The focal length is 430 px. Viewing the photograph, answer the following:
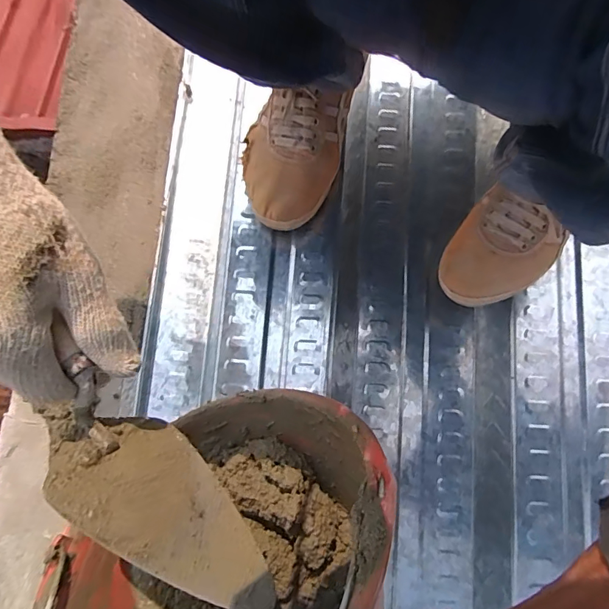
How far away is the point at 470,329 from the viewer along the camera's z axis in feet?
1.646

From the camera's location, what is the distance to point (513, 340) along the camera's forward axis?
0.452 m

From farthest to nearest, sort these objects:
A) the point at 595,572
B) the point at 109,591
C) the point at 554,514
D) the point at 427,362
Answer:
the point at 427,362
the point at 554,514
the point at 109,591
the point at 595,572

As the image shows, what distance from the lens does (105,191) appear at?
58.5 cm

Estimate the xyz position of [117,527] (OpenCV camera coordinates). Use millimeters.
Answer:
(-109, 133, 255)

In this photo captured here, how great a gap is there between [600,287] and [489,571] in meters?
0.332

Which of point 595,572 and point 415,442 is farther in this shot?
point 415,442

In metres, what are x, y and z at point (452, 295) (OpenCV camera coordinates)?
(0.163, -0.008, 0.458)

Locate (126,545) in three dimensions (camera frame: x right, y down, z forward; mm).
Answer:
(-102, 141, 249)

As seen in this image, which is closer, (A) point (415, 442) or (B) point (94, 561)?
(B) point (94, 561)

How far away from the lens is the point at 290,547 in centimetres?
34.7

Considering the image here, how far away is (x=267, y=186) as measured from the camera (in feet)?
1.589

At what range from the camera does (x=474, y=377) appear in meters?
0.484

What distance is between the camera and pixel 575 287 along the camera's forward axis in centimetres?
45.7

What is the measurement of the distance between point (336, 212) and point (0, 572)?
548mm

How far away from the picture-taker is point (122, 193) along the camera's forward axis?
581 millimetres

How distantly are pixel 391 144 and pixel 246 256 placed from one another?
249 mm

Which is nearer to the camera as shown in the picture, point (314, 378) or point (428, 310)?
point (314, 378)

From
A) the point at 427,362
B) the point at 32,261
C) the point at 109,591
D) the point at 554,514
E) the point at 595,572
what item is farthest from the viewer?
the point at 427,362

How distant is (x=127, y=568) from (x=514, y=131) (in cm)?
50.7

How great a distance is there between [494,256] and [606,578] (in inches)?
13.51

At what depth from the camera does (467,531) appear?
44.3 cm

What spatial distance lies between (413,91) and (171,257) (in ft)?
1.263
